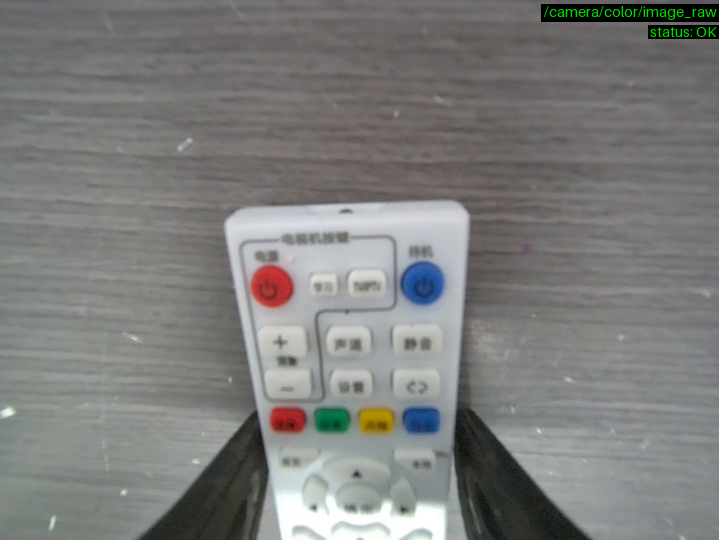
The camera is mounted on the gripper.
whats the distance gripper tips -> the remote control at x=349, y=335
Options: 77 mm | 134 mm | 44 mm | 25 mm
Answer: 44 mm
